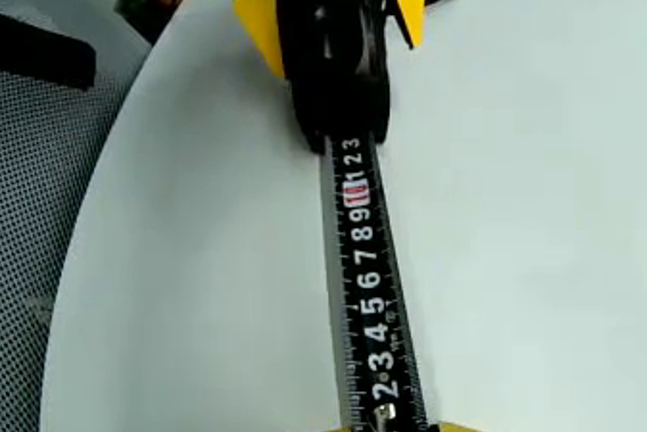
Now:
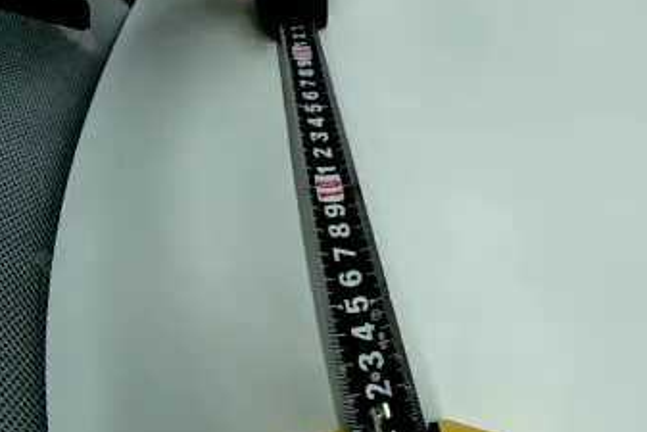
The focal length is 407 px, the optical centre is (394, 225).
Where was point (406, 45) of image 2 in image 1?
[488, 185]
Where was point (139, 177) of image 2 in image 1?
[142, 324]
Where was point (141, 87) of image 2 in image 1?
[148, 180]
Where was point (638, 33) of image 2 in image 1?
out of view
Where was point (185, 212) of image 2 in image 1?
[200, 395]
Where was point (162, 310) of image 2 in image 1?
out of view
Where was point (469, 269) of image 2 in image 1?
out of view
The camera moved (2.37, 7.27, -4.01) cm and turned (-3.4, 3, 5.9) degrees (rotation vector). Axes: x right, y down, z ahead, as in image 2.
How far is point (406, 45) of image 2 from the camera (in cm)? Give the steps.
Match in image 1: (488, 185)
Lens distortion: too large to triangulate
Depth by eye ≈ 22.1 cm
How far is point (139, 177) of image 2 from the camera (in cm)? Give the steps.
Match in image 1: (142, 324)
Lens distortion: too large to triangulate
Depth by eye ≈ 18.9 cm
